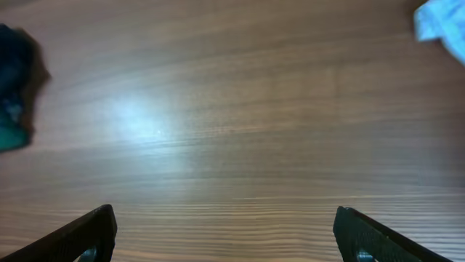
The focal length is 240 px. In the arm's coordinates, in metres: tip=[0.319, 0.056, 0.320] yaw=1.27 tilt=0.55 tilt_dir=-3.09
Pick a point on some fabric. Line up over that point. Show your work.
Fabric: pixel (439, 15)
Going straight down, the gripper lands at: (269, 165)
Offset right in the image ≈ 0.253 m
Offset up in the image ≈ 0.226 m
Image right, in the arm's axes = (cos(yaw), sin(yaw)) = (cos(1.27), sin(1.27)) = (0.296, 0.955)
Image up, in the arm's axes = (-sin(yaw), cos(yaw)) = (-0.955, 0.296)
Move = offset right × image right + offset up × image up = 0.253 × (0.296, 0.955) + 0.226 × (-0.955, 0.296) = (-0.141, 0.309) m
New position = tip + move = (0.319, 0.056) + (-0.141, 0.309) = (0.178, 0.365) m
Length of the move = √((-0.141)² + 0.309²) = 0.340 m
Lined up before moving (within 0.02 m)? 0.340 ≥ 0.02, so no
